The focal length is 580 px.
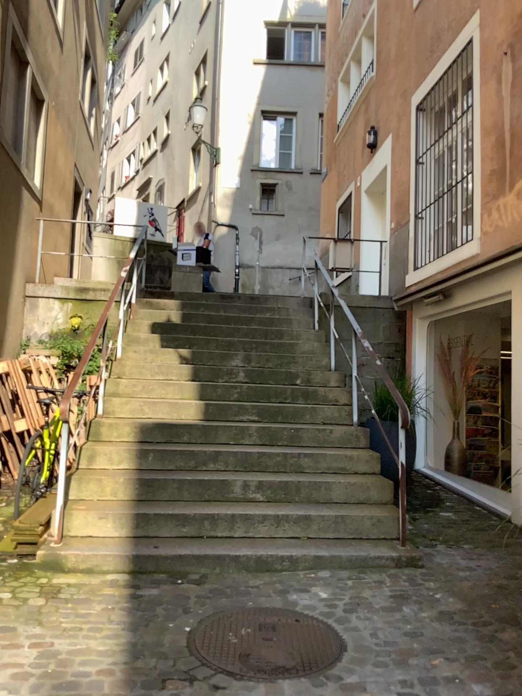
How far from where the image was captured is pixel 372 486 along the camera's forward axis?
4355mm

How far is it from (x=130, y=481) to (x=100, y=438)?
0.71 metres

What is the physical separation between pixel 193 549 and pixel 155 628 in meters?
0.88

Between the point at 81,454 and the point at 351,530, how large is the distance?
2139 mm

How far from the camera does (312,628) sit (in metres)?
2.79

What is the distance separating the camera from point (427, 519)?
4.63 meters

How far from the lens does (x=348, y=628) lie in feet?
9.26

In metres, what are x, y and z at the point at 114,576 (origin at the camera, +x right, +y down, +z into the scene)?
(-0.85, 1.32, 3.30)

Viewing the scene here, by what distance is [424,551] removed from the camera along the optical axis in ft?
12.7

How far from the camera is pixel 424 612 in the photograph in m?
2.98

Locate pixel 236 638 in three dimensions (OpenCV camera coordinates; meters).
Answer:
(-0.12, 1.35, 2.67)

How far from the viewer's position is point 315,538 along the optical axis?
12.7ft

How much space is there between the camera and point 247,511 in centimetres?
402

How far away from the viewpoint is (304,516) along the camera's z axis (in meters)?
4.03

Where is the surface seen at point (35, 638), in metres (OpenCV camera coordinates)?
(-1.02, 1.32, 2.60)
